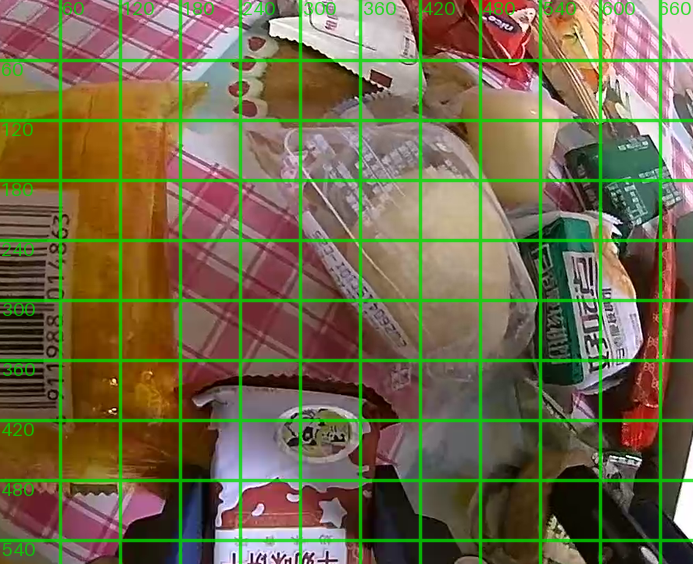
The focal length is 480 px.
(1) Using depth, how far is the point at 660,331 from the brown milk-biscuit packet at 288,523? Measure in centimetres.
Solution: 16.1
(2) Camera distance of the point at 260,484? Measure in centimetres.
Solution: 9.8
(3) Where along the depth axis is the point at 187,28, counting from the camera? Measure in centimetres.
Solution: 15.6
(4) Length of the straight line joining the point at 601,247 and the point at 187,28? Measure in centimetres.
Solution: 17.5
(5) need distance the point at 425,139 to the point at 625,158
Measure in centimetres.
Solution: 13.9
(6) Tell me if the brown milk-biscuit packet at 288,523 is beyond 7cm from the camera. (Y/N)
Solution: Y
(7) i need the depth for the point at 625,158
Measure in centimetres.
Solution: 19.8
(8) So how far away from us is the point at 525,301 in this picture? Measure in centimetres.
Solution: 13.2
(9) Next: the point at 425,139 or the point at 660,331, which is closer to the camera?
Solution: point at 425,139
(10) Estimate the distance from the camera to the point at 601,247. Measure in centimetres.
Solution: 16.8
